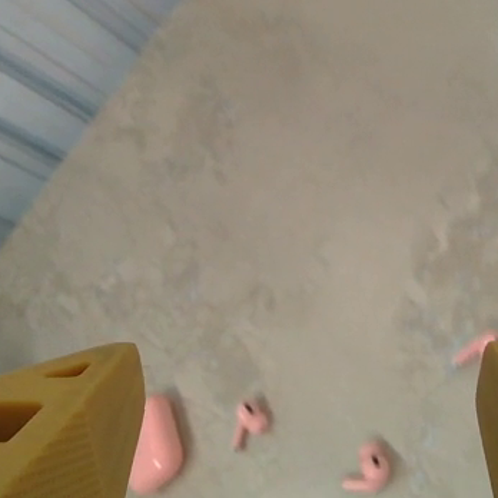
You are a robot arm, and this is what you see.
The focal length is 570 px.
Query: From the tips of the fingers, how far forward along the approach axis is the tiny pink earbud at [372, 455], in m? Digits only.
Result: 0.13
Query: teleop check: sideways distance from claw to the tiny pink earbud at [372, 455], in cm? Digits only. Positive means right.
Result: 3
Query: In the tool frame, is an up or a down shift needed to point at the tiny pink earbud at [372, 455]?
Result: down
